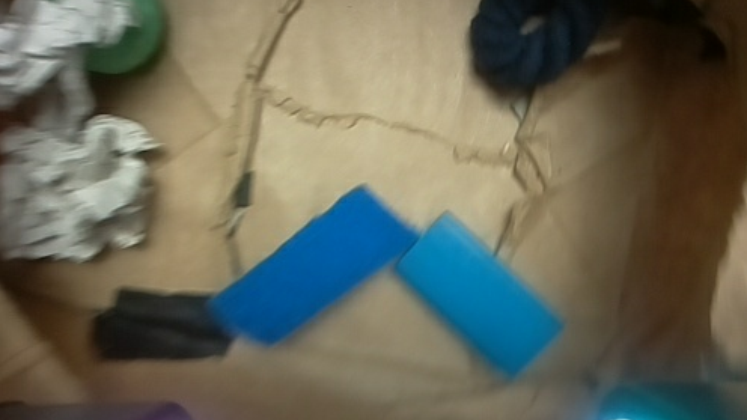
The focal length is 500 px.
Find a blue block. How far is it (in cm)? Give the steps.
Location: (452, 270)
Edge pixels: (420, 240), (539, 353)
Apparent size = √((539 − 420)² + (353 − 240)²) = 164 px
Real size ≈ 6.1 cm
Depth = focal length × real size ÷ apparent size = 500 × 6.1 ÷ 164 = 18.6 cm
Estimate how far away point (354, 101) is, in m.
0.192
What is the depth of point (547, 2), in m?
0.176
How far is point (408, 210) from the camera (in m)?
0.197
